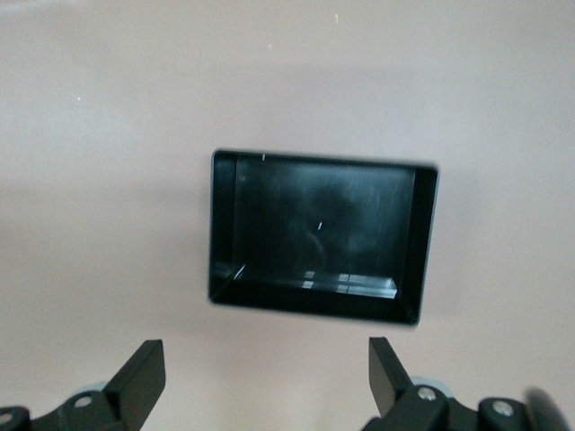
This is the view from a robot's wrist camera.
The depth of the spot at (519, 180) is 53.9 centimeters.
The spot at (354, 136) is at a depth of 56.1 centimeters.
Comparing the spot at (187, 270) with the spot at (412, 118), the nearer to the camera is the spot at (412, 118).
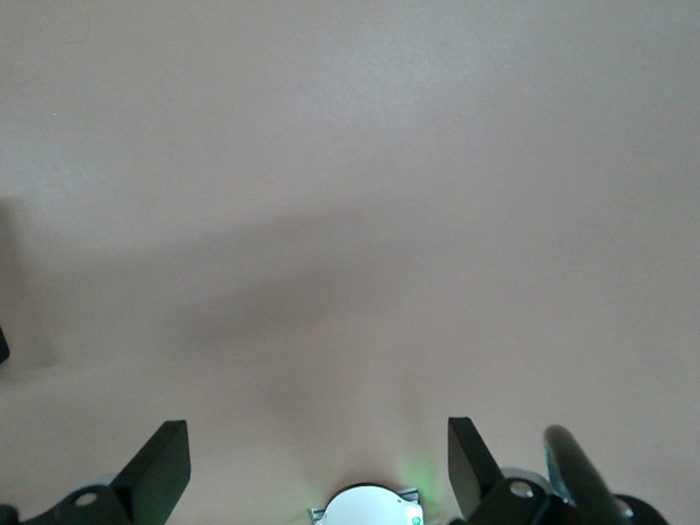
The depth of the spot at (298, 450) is 70.3 centimeters.
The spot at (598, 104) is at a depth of 55.6 centimeters.
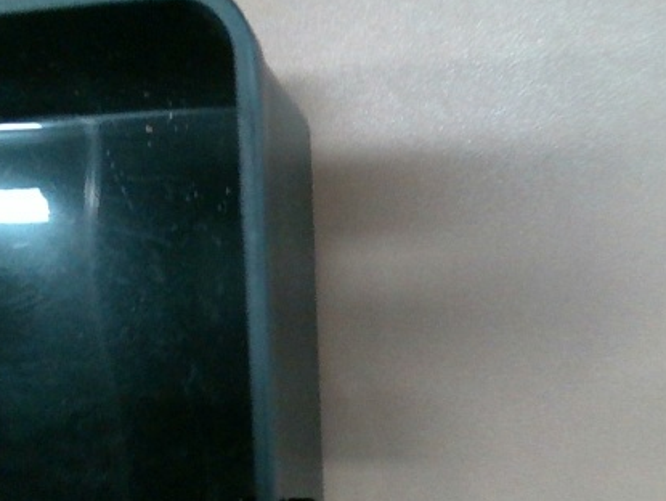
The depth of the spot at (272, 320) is 13.3 centimeters.
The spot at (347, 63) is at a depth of 20.8 centimeters.
